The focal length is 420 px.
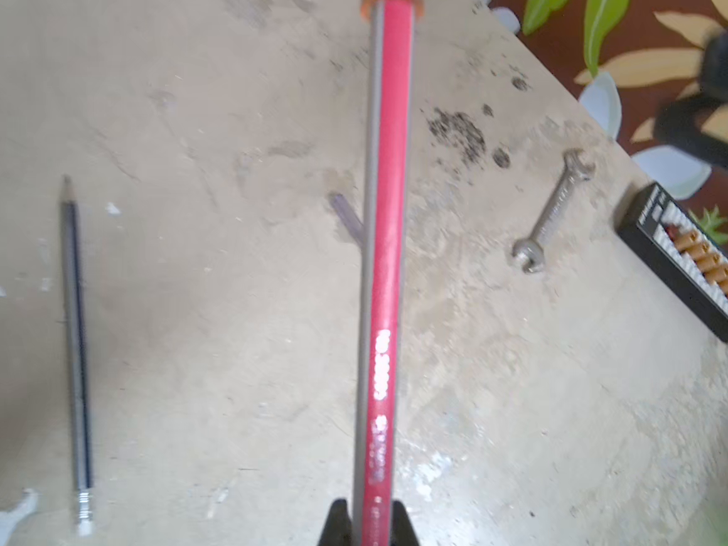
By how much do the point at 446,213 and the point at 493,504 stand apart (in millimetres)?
199

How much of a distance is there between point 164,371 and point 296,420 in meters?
0.080

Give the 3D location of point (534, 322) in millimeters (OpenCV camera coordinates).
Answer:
(134, 37, 330)

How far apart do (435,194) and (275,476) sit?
0.744 feet

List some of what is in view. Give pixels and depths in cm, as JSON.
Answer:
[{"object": "red pencil", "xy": [385, 243], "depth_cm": 6.9}]

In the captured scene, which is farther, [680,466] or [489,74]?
[489,74]

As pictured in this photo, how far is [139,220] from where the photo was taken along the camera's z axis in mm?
264

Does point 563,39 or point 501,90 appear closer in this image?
point 501,90

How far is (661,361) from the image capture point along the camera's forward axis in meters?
0.358

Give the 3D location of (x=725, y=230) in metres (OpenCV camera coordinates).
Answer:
(0.413, -0.045, 0.482)

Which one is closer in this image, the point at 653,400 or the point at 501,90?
the point at 653,400

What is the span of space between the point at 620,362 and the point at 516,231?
13.1 centimetres

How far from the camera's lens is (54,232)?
0.247 metres

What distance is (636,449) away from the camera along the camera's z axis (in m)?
0.319

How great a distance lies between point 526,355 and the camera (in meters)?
0.317

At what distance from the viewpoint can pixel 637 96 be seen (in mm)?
468

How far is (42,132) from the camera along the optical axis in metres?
0.265

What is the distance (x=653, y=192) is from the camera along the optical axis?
40.0cm
